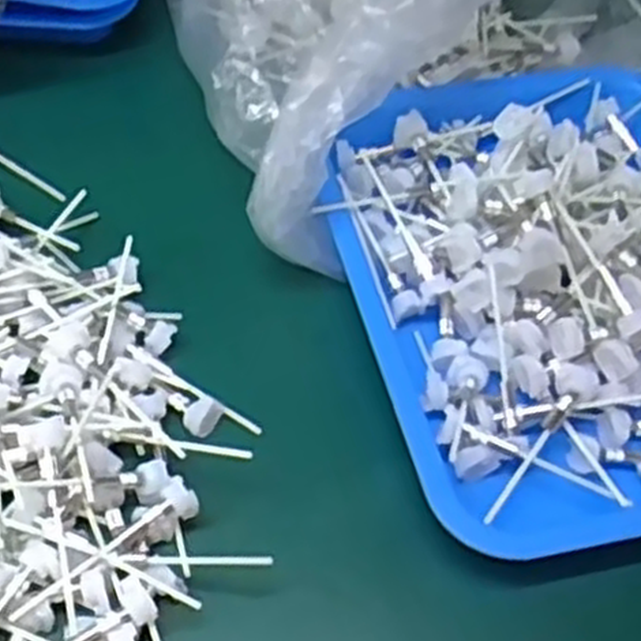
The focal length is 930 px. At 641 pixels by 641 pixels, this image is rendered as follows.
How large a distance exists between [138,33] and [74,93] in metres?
0.076

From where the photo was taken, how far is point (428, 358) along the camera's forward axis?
0.461 meters

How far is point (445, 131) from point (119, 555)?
31.4 cm

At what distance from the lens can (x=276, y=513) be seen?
40.9 centimetres

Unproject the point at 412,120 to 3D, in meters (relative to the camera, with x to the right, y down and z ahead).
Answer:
(0.050, -0.109, 0.522)

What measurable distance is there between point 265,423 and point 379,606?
101mm

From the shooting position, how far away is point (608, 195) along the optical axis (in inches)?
19.57

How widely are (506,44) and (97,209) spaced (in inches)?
10.83

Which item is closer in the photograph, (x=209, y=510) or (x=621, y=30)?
(x=209, y=510)

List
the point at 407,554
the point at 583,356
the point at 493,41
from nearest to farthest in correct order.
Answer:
the point at 407,554, the point at 583,356, the point at 493,41

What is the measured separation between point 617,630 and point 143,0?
19.03 inches

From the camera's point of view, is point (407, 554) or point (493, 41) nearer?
point (407, 554)

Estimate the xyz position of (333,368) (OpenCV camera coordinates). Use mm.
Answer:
(6, 24, 453)

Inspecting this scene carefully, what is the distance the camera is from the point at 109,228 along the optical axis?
511mm

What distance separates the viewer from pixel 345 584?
1.279 feet

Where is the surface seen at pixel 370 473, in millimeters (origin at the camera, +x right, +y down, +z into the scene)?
(22, 69, 419)

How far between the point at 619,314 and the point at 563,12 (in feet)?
0.916

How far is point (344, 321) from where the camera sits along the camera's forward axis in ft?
1.535

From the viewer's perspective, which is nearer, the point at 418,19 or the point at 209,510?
the point at 209,510

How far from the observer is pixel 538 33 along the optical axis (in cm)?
60.4

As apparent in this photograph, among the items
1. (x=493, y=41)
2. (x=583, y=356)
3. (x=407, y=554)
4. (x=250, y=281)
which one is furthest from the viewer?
(x=493, y=41)

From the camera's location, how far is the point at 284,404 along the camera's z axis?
0.444 meters

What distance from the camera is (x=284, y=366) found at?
18.07 inches
